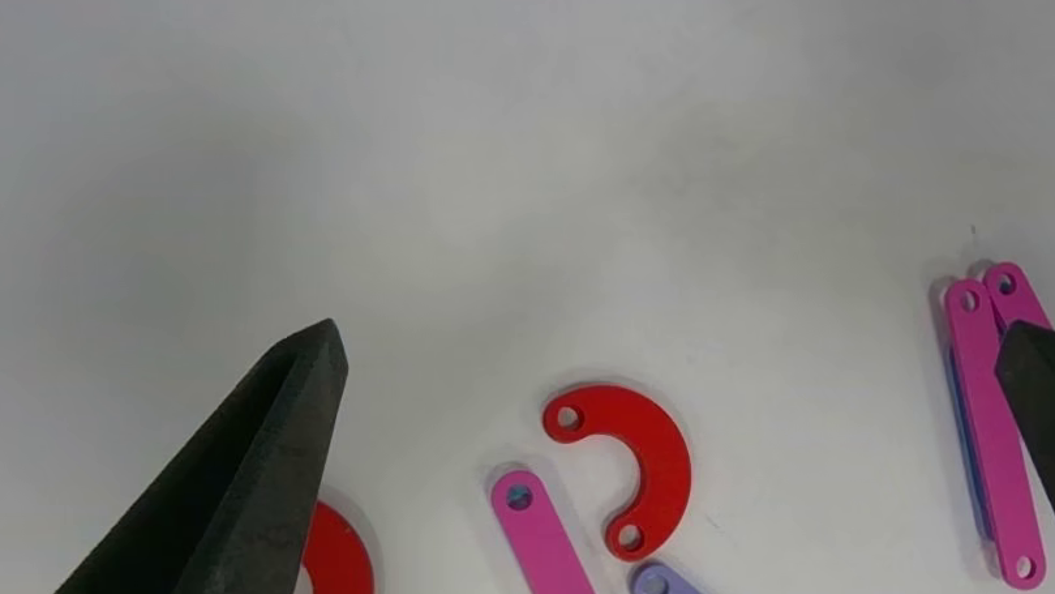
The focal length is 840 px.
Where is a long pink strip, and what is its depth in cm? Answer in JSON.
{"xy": [970, 320], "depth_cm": 34.8}
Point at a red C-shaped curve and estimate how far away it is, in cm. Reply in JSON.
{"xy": [600, 407], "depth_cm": 32.1}
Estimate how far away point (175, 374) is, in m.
0.295
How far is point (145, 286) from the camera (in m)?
0.296
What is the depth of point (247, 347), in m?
0.300
